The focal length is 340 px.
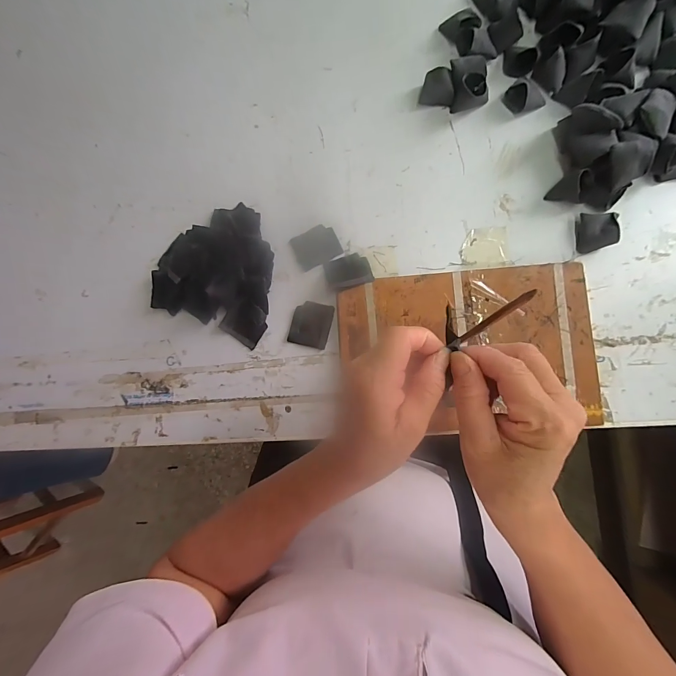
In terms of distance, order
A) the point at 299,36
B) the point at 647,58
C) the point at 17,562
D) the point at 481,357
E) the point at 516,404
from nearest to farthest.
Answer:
the point at 516,404 < the point at 481,357 < the point at 647,58 < the point at 299,36 < the point at 17,562

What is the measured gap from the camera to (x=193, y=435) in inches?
16.65

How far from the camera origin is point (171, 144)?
476 millimetres

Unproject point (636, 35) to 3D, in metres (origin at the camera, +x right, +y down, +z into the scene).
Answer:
(0.325, -0.330, 0.366)

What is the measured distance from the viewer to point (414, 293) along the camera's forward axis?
0.392 metres

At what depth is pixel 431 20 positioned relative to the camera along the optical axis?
0.440 m

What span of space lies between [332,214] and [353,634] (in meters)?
0.405

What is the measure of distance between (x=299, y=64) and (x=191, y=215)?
0.252 metres

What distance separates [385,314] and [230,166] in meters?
0.299

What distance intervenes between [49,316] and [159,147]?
285 millimetres

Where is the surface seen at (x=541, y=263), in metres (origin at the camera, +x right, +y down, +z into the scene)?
(0.235, -0.086, 0.389)

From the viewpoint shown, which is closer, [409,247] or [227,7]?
[409,247]

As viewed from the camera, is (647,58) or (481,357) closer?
(481,357)

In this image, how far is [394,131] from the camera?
1.422 ft

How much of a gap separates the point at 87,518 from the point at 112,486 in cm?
21.3

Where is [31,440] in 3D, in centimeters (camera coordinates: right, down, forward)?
(-42.1, 14.1, 46.0)

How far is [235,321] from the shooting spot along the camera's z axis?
416 millimetres

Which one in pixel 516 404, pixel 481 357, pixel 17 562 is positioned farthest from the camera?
pixel 17 562

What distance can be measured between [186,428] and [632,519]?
1119mm

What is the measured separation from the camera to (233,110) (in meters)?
0.468

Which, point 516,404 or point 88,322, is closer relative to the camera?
point 516,404

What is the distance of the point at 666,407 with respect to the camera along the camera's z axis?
35.8cm

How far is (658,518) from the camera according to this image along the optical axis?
0.831 m
